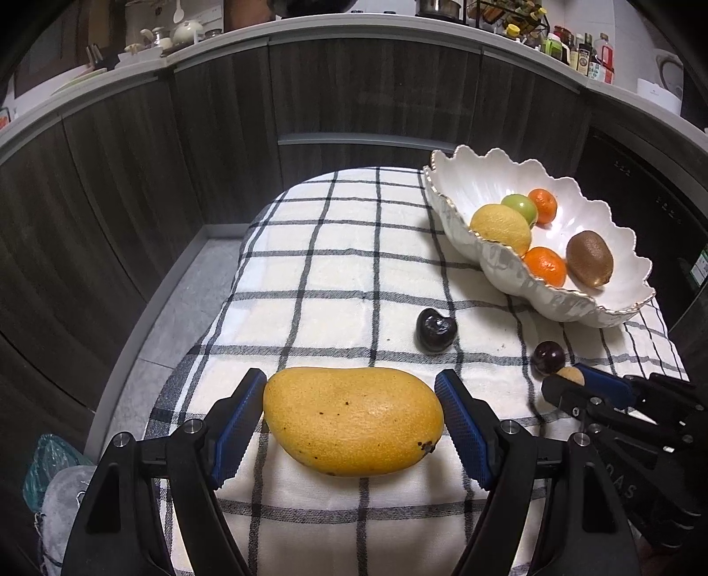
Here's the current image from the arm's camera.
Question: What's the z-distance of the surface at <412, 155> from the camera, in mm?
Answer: About 737mm.

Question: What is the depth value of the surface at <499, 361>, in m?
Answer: About 0.177m.

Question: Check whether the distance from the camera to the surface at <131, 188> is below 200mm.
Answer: No.

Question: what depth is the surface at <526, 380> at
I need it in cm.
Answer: About 16.4cm.

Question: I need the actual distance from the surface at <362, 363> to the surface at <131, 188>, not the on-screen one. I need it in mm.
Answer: About 851mm.

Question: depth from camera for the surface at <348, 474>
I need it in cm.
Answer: About 9.0cm.

